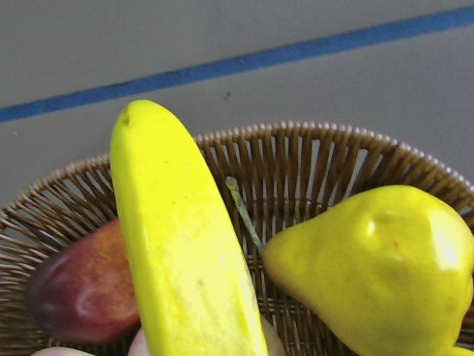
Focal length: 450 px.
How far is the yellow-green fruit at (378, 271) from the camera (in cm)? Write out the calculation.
Physical size: about 6.9 cm
Edges: (330, 328), (440, 200)
Apparent size = sqrt((440 - 330)^2 + (328 - 200)^2) = 169 px
Distance from the camera = focal length * physical size / apparent size = 450 * 6.9 / 169 = 18.4 cm
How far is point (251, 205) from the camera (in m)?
0.251
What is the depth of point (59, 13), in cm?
30.9
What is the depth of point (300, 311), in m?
0.246
